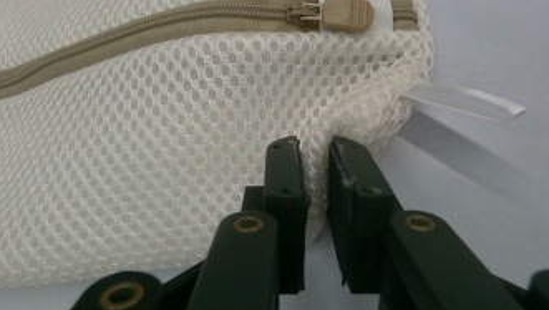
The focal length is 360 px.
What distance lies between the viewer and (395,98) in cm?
10.2

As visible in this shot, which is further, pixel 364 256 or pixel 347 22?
pixel 347 22

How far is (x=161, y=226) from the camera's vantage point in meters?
0.105

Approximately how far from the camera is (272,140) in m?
0.110

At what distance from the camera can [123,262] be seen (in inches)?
4.20

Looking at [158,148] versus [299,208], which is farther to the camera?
[158,148]

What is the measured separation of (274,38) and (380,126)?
0.050m

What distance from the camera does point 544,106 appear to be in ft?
0.406

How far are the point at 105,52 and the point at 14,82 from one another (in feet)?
0.150

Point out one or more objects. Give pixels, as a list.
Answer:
- white tag (461, 101)

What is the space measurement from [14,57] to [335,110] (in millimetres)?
144

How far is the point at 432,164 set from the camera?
0.128 metres

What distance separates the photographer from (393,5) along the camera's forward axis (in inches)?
4.71

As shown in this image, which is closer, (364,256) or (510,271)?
(364,256)

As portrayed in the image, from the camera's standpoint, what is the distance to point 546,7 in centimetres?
13.4

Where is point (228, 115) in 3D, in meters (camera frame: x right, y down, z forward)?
(-0.014, -0.012, 0.113)

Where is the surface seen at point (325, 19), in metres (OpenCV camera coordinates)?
(0.017, -0.046, 0.121)

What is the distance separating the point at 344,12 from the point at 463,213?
79 mm
